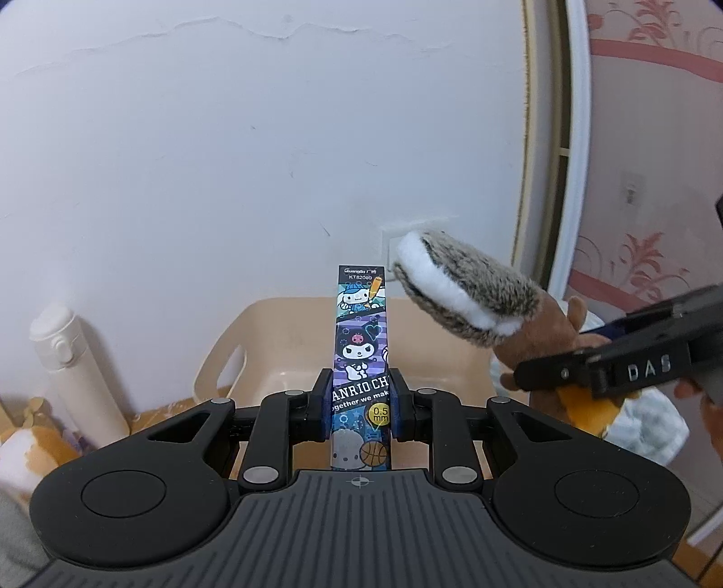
Estimate depth: pixel column 227, row 247. Roughly is fine. Spell it out.
=> Thirty-seven centimetres.
Say which is nearer to the lens: pixel column 204, row 508 or pixel column 459, row 79.
=> Pixel column 204, row 508.
Distance of pixel column 218, row 282 relative to pixel column 459, row 79? Roughly is fine. Spell it out.
=> Forty-eight centimetres.
